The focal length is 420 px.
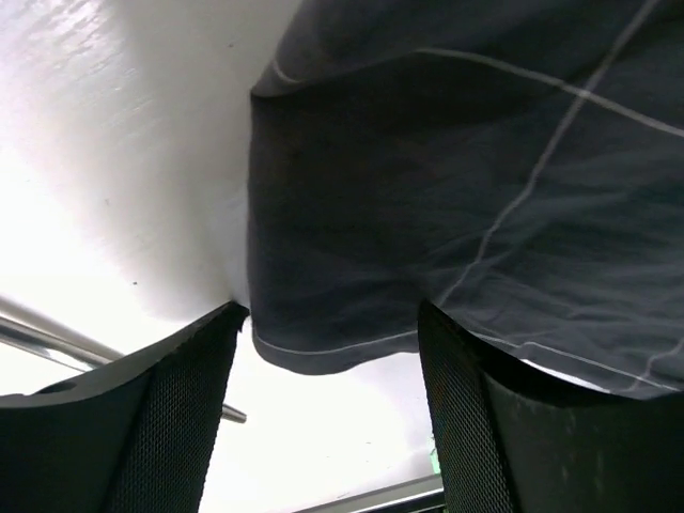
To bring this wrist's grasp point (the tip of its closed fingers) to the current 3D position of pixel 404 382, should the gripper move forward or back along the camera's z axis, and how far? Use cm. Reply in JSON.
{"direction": "forward", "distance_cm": 5.6}

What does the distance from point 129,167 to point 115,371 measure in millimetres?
47

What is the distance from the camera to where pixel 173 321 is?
14.8cm

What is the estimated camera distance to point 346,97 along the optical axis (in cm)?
8.9

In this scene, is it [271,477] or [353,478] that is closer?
[271,477]

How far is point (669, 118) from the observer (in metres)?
0.094

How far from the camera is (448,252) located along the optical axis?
0.125 m

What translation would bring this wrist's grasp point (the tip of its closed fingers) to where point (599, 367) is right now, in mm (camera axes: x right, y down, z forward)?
(110, 26, 18)

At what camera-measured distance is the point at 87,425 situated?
6.2cm

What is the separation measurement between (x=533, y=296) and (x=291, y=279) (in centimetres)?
8.0

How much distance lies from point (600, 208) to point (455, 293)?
0.049 m

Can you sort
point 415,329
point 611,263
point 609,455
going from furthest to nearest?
1. point 415,329
2. point 611,263
3. point 609,455

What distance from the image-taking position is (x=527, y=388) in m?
0.074

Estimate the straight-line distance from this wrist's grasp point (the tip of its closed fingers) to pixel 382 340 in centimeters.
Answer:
2.7

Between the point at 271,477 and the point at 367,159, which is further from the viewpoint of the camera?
the point at 271,477

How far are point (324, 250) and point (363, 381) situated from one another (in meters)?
0.101

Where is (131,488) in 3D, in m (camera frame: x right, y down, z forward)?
(-0.038, 0.042, 0.076)

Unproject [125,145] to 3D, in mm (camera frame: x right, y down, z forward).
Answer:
(-50, -26, 95)

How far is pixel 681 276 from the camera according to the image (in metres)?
0.130

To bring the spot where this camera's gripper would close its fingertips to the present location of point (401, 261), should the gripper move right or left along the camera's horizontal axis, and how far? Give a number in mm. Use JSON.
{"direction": "right", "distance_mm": 24}

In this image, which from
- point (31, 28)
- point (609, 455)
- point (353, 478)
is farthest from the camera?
point (353, 478)

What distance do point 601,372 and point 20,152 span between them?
206 millimetres

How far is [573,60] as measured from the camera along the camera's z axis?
0.281 ft

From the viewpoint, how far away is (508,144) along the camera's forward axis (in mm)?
100

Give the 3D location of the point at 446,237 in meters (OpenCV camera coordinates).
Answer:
(0.030, -0.006, 0.120)

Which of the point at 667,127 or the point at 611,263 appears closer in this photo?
the point at 667,127

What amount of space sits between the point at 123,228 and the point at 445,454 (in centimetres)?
10.4
